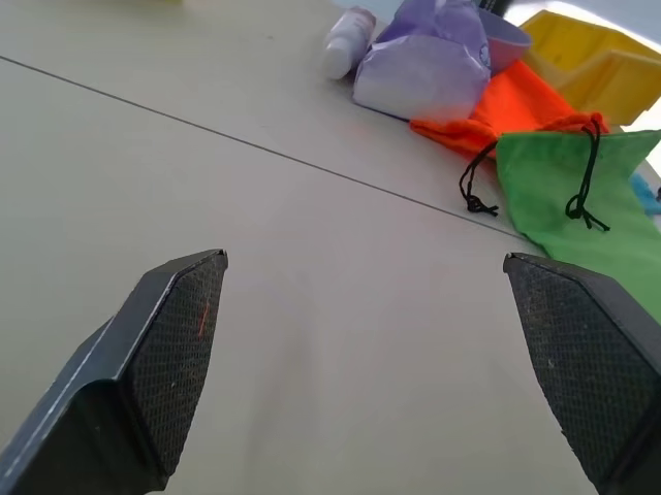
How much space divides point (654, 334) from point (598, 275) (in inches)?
0.62

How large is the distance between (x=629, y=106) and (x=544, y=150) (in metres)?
0.309

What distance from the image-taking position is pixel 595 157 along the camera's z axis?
29.6 centimetres

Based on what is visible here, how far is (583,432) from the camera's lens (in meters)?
0.070

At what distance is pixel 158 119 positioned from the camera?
266 mm

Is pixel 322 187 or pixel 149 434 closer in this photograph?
pixel 149 434

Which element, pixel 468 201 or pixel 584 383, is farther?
pixel 468 201

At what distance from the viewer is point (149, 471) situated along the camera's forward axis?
66 mm

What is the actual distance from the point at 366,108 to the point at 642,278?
258mm

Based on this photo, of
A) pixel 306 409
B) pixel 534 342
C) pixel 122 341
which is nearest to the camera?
pixel 122 341

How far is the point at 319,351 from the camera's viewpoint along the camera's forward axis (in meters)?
0.170

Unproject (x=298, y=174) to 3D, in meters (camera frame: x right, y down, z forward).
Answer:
(-0.017, -0.047, 0.265)

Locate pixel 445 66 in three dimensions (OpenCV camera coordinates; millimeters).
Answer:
(97, -145, 324)

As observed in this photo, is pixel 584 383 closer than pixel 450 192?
Yes

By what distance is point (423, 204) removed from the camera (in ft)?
0.943

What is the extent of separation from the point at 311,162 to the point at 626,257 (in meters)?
0.242

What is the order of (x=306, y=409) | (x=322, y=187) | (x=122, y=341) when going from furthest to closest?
(x=322, y=187), (x=306, y=409), (x=122, y=341)

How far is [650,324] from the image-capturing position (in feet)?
0.209

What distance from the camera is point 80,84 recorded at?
27.0 centimetres

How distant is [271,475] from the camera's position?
0.424 ft

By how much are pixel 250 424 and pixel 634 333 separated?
11.8cm

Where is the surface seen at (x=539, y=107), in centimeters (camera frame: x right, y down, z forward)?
(21.6, -14.0, 40.6)

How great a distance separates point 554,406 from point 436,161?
29.1 centimetres
